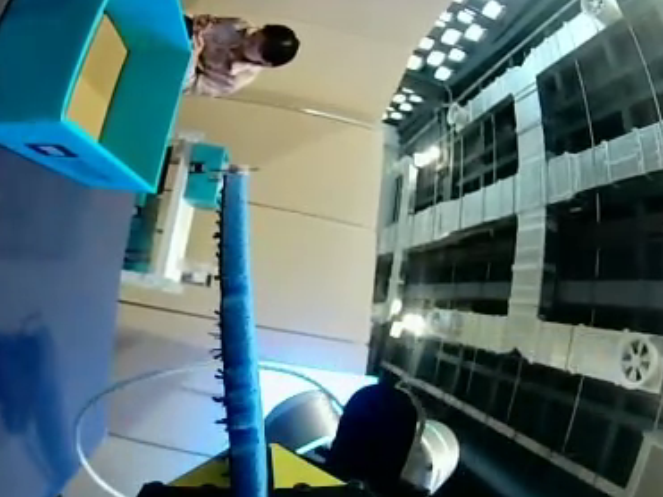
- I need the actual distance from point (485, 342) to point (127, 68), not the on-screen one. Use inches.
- Close to 206.7 inches.
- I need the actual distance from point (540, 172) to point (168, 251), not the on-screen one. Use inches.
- Close to 180.9 inches.
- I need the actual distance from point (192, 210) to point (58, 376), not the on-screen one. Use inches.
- Close to 60.8 inches.
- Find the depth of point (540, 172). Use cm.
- It's roughly 438.6 centimeters from the lens.
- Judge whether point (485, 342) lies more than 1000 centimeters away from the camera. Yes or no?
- No.
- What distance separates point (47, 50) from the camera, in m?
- I'd estimate 0.250 meters.
